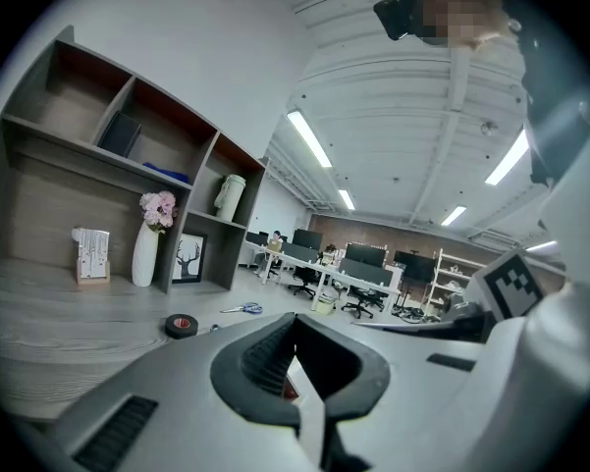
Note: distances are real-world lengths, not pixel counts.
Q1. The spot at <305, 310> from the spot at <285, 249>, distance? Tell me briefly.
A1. Roughly 1.22 m.

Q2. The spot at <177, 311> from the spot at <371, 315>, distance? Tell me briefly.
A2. Roughly 3.31 m.

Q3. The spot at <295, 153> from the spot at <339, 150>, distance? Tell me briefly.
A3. Roughly 0.94 m.

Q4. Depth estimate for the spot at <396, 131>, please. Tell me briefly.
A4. It's about 1.64 m away.

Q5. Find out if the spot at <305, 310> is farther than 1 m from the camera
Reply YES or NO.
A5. YES

